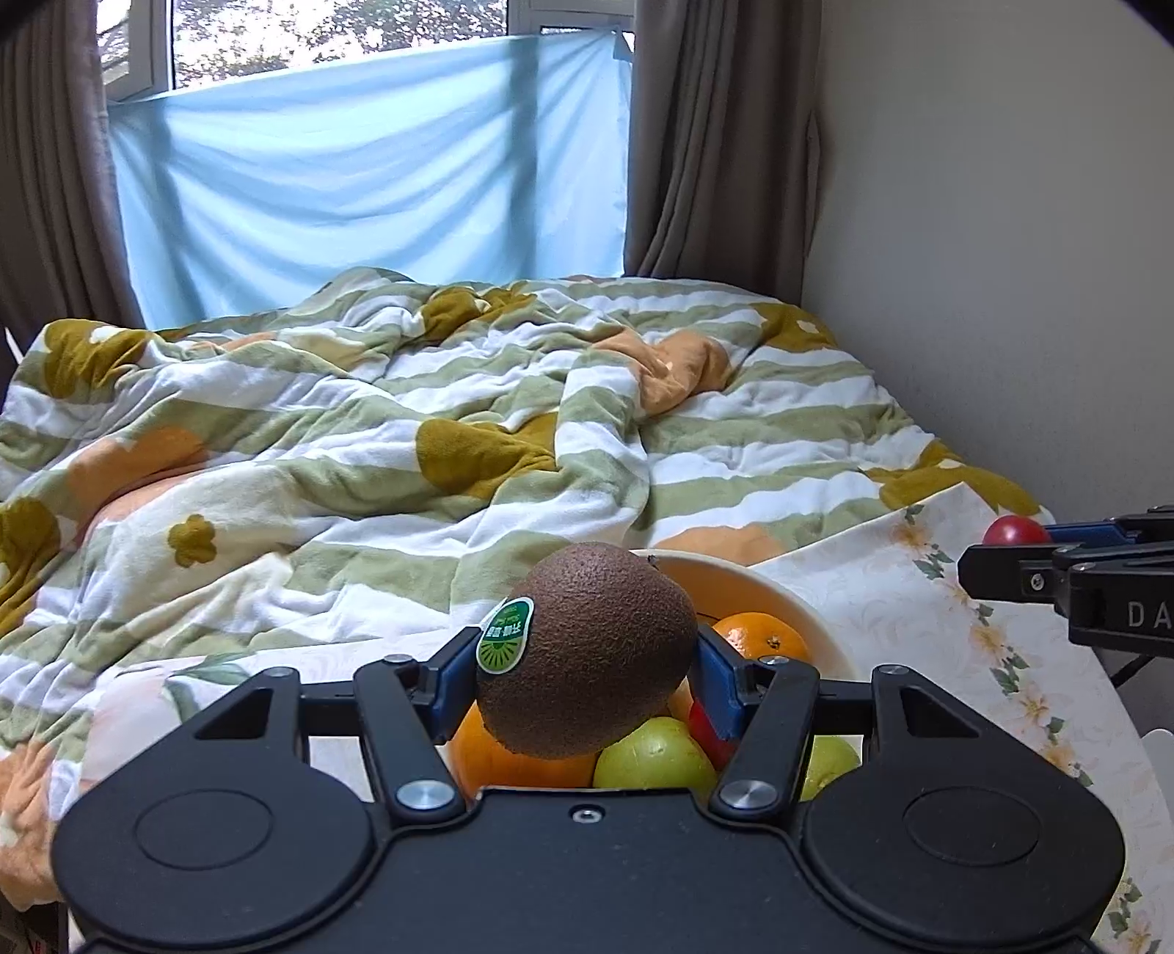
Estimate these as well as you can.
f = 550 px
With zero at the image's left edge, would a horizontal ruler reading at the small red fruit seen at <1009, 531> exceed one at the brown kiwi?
yes
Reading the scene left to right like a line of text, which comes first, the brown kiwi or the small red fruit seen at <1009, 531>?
the brown kiwi
